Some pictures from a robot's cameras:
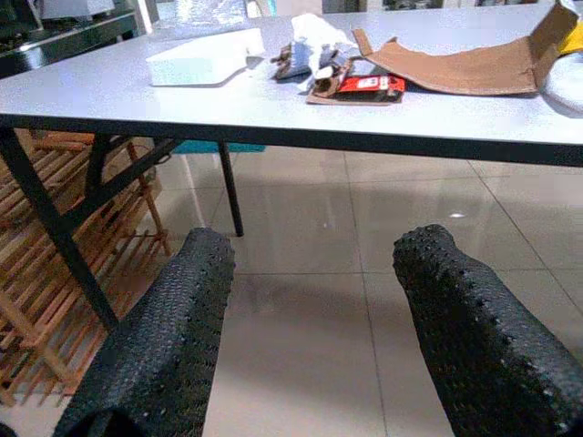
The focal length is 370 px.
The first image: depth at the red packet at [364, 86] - 34.0cm
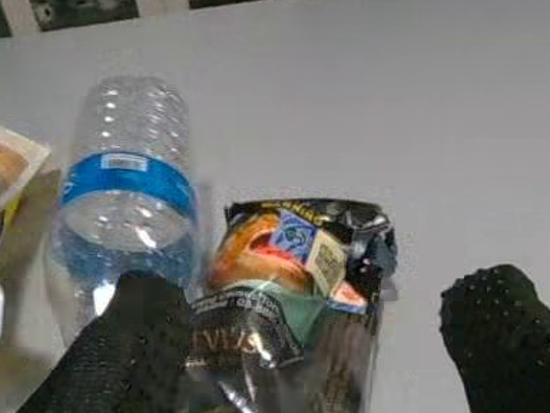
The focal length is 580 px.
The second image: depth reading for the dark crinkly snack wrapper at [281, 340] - 14.9cm
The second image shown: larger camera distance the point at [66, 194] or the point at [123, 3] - the point at [123, 3]
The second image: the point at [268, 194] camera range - 25.6cm
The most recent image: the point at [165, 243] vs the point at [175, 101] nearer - the point at [165, 243]
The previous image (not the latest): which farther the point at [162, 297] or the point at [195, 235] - the point at [195, 235]
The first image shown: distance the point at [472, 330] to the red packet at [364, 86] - 30.9cm
